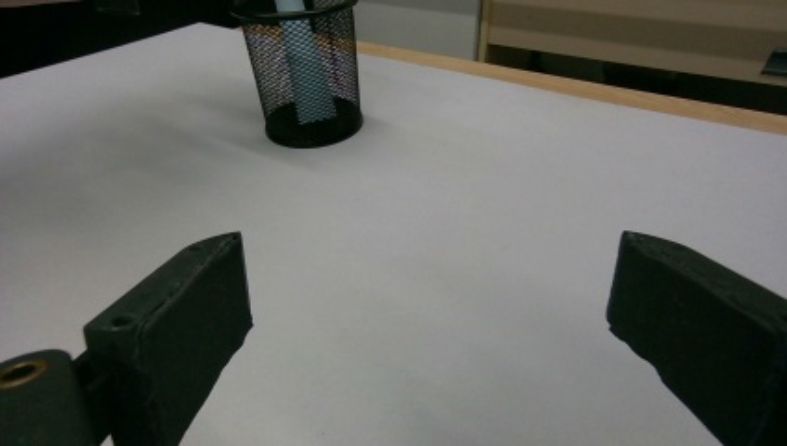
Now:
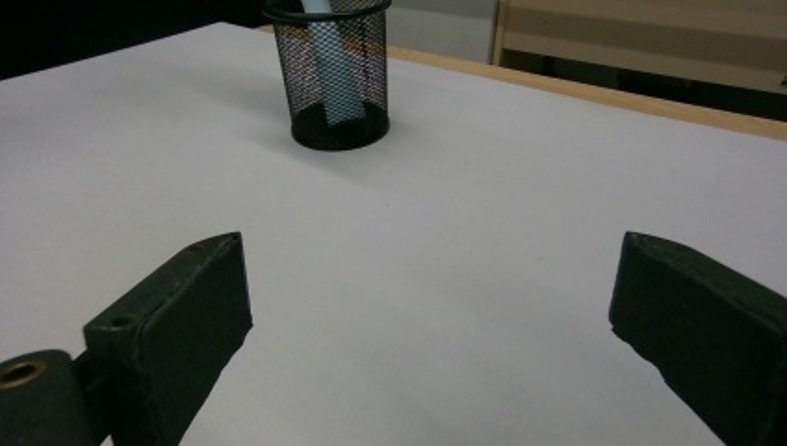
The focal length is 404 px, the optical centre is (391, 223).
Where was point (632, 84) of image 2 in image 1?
[617, 77]
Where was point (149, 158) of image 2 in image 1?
[122, 161]
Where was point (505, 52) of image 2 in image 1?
[491, 48]
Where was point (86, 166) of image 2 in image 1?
[56, 170]
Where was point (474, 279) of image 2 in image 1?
[443, 273]
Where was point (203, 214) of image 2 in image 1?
[174, 216]
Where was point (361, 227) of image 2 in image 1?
[332, 224]
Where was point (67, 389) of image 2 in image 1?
on the gripper
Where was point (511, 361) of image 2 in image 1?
[477, 353]
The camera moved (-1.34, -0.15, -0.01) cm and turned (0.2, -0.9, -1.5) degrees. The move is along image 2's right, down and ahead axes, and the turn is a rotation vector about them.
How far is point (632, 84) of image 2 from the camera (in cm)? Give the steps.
Match in image 1: (617, 77)
Lens distortion: small
With the camera's turn undone = (617, 77) rotated by (-0.2, 0.9, 1.5) degrees = (629, 83)
Shift in x = 629 - 632 = -3 px, too small to triangulate
Depth by eye ≈ 169.5 cm
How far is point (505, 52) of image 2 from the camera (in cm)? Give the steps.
Match in image 1: (491, 48)
Lens distortion: small
With the camera's turn undone = (491, 48) rotated by (-0.2, 0.9, 1.5) degrees = (502, 52)
Shift in x = 502 - 505 = -3 px, too small to triangulate
Depth by eye ≈ 146.2 cm
